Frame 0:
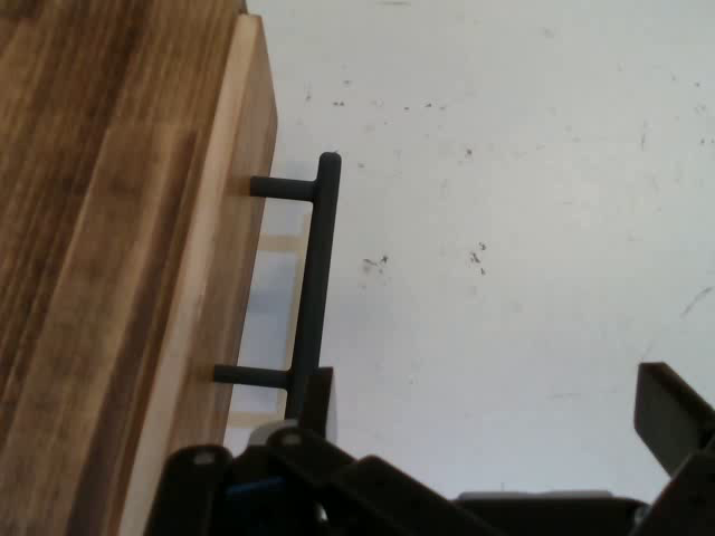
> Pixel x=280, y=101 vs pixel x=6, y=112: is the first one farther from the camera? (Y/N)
Y
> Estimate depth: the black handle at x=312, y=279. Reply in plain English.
It's 39.7 centimetres away.
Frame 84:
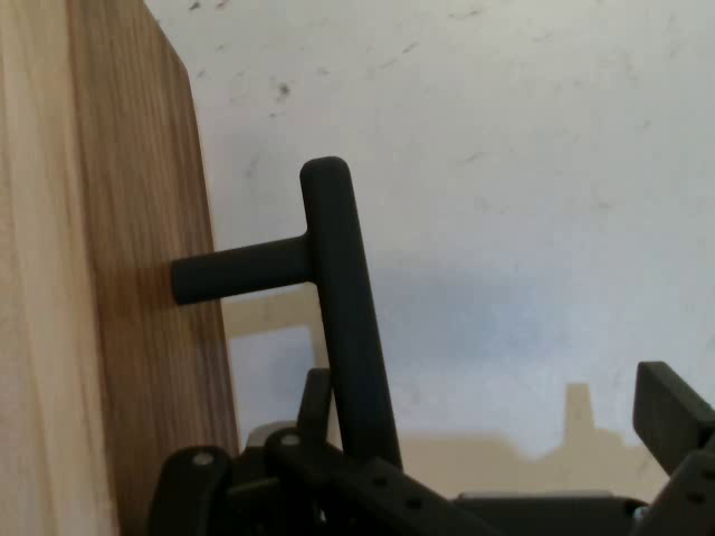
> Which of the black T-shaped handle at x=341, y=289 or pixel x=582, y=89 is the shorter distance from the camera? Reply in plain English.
The black T-shaped handle at x=341, y=289 is nearer.
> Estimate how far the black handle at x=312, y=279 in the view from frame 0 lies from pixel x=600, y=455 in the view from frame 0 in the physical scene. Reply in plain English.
20.1 centimetres or so.
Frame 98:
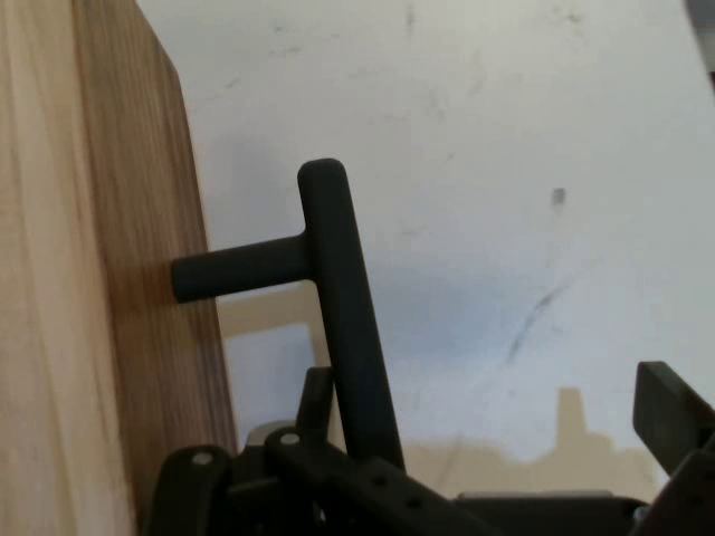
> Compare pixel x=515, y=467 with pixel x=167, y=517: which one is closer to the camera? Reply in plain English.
Pixel x=167, y=517.
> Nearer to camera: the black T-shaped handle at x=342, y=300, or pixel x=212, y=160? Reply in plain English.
The black T-shaped handle at x=342, y=300 sits closer.
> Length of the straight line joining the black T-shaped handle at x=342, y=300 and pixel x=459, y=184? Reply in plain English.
That's roughly 11.7 centimetres.
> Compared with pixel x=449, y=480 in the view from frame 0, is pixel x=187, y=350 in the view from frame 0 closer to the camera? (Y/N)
Y
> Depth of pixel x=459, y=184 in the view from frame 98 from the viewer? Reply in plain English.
It's roughly 26.9 centimetres from the lens.
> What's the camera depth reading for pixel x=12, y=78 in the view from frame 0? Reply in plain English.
I'd estimate 37.3 centimetres.
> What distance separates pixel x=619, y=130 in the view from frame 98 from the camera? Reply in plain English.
That's 27.1 centimetres.
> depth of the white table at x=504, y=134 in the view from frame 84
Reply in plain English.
26.5 centimetres.
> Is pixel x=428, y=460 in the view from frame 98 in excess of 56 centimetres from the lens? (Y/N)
N
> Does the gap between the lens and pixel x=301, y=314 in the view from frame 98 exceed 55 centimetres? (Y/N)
N
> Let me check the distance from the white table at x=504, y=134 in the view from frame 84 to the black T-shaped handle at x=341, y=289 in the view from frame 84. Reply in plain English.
Close to 12.9 centimetres.
